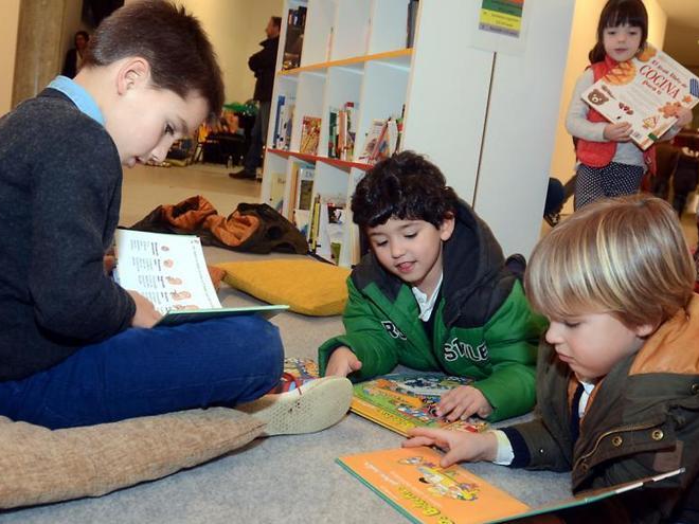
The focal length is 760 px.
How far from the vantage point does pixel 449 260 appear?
1826mm

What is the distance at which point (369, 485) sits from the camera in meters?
1.31

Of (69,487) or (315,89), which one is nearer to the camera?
(69,487)

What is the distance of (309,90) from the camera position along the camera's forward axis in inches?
174

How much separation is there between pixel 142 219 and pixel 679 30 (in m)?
9.51

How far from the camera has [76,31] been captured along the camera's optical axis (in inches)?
346

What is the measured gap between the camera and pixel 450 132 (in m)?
3.12

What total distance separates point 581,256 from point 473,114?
6.83ft

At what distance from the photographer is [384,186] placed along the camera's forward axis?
179 cm

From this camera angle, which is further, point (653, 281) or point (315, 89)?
point (315, 89)

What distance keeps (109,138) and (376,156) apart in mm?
2364

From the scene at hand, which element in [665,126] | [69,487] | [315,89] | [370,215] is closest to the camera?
[69,487]

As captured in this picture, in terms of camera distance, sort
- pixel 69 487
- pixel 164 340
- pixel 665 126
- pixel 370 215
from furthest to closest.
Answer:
pixel 665 126
pixel 370 215
pixel 164 340
pixel 69 487

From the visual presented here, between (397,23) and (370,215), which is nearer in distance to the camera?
(370,215)

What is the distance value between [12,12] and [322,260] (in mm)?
6724

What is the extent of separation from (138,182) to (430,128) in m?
3.72

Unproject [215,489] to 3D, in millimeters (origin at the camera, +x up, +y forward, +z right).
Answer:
(-375, 1246, -221)

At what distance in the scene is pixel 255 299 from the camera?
271 cm

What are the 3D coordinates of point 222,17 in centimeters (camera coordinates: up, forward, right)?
(368, 1137, -190)

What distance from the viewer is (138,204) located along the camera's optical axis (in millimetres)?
4676

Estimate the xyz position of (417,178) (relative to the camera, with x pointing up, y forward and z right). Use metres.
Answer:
(0.20, 1.81, 0.16)

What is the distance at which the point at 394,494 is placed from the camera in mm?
1265

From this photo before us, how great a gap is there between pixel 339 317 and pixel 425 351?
27.3 inches
